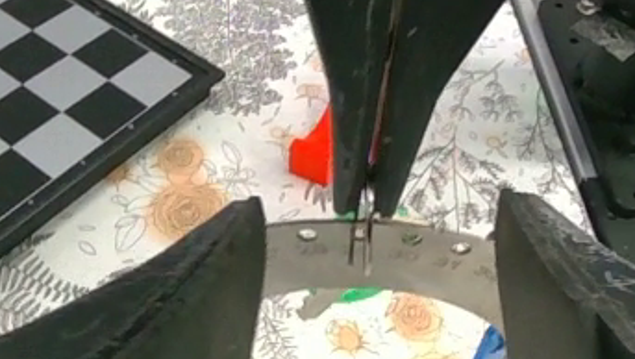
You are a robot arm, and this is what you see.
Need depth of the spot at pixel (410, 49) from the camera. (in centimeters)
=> 13.0 cm from the camera.
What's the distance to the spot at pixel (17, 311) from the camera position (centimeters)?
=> Close to 42.5 cm.
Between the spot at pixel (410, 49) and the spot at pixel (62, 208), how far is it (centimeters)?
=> It's about 36.3 cm.
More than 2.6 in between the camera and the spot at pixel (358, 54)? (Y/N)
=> Y.
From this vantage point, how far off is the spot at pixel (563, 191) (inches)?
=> I'd estimate 19.0 in.
